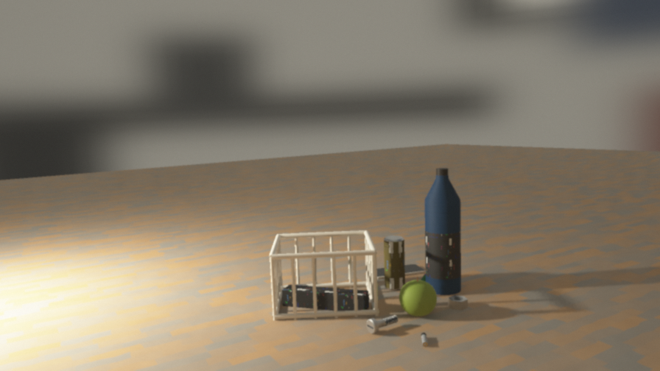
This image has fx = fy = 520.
Between the spot at pixel 309,280 and the can at pixel 394,262, the distance is 0.9ft.
The z-distance from the camera to the bolt at pixel 376,325 is 3.5ft.
Checking the box at pixel 325,298 against the spot at pixel 309,280, the one with less depth is the box at pixel 325,298.
